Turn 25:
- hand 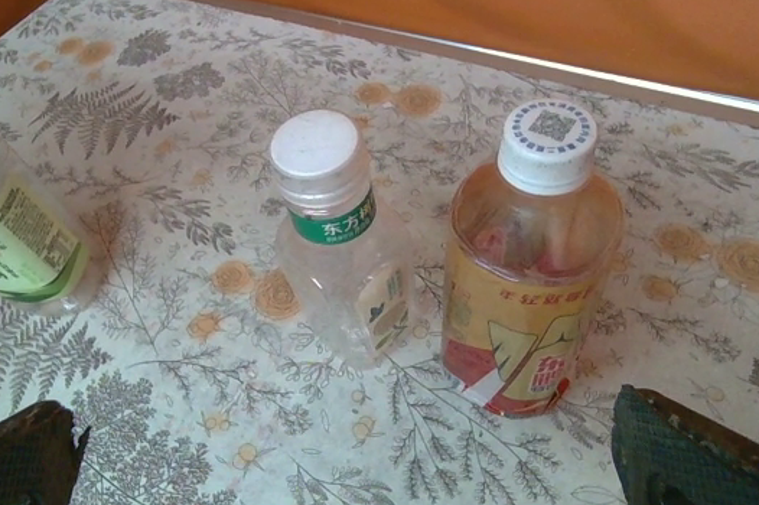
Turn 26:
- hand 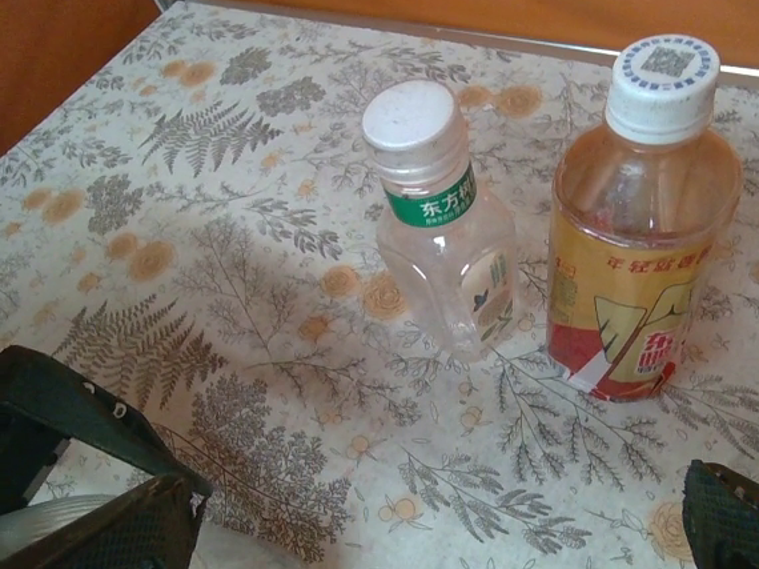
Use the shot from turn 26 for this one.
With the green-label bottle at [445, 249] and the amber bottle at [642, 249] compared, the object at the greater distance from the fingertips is the green-label bottle.
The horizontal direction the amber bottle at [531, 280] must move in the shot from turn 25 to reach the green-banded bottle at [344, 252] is left.
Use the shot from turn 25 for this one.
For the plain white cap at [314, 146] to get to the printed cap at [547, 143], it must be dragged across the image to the right.
